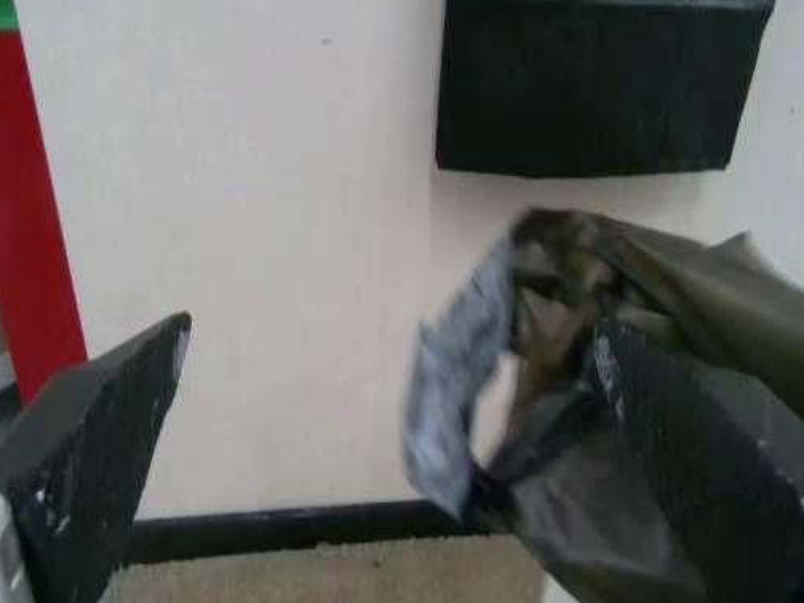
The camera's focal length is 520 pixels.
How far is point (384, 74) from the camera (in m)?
0.498
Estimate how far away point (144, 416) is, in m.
0.105
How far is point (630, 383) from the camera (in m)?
0.111
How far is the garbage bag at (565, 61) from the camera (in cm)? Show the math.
Actual size ≈ 30.7 cm
Edges: (441, 61), (755, 61)
Apparent size = 755 − 441 = 314 px
Distance = focal length × actual size ÷ apparent size = 520 × 30.7 ÷ 314 = 50.8 cm
